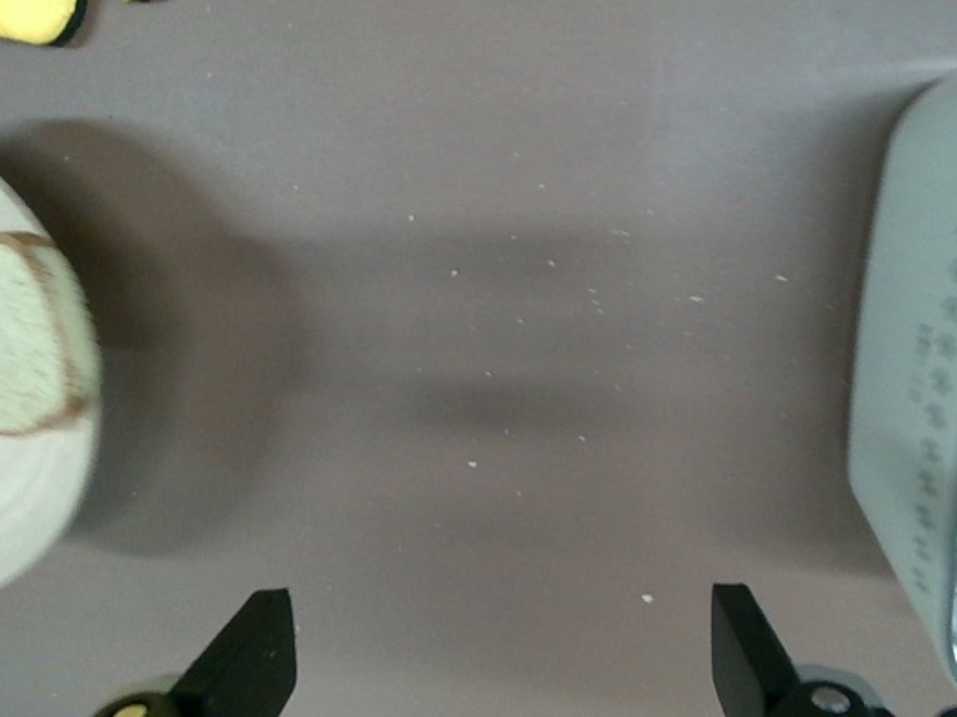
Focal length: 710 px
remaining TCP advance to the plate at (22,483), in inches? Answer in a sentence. The gripper's remaining advance to be level with the plate at (22,483) is 9.1 inches.
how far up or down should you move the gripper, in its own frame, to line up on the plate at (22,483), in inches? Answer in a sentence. The gripper's vertical error to the plate at (22,483), expressed in its own frame, is 1.9 inches down.
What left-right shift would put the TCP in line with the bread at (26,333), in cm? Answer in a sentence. Seen from the wrist camera, the bread at (26,333) is offset from the fingertips by 26.6 centimeters to the left.
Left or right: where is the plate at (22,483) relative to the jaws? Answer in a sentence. Measured against the claw, the plate at (22,483) lies left.
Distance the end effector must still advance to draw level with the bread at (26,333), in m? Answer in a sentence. Along the gripper's pointing direction, the bread at (26,333) lies ahead of the fingertips by 0.218 meters.
